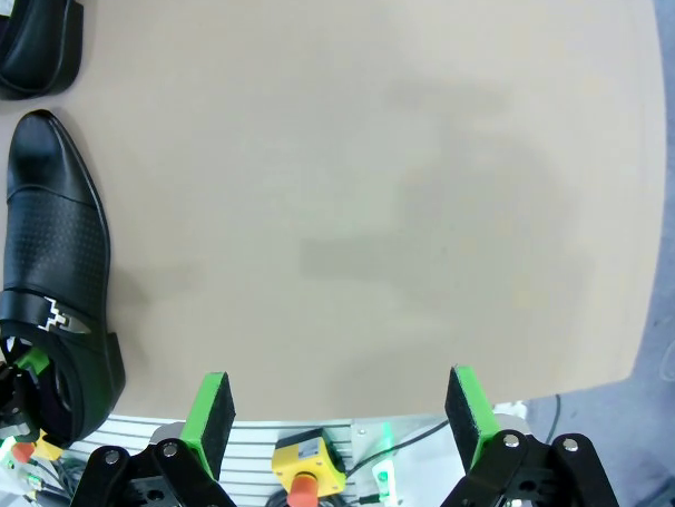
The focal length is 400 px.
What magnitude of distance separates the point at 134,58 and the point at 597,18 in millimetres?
363

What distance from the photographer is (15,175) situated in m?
0.246

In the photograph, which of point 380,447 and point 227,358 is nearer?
point 227,358

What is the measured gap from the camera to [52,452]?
0.508 metres

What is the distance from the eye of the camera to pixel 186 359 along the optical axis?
12.98 inches

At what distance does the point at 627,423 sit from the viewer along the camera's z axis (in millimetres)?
1455

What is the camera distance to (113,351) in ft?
0.979

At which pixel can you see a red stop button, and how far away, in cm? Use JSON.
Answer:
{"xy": [300, 489], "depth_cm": 43.7}

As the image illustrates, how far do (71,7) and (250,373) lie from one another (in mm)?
341

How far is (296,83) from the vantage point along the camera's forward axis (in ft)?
0.859

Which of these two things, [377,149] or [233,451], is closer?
[377,149]

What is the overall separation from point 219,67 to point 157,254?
0.152 metres

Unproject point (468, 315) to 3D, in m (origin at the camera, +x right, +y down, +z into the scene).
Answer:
(0.105, 0.050, 0.311)

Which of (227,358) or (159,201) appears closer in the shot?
(159,201)

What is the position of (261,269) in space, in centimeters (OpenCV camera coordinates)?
(-5.8, 1.2, 30.3)

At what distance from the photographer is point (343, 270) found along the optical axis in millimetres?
301

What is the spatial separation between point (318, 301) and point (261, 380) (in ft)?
0.301

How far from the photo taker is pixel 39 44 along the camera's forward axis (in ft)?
0.657
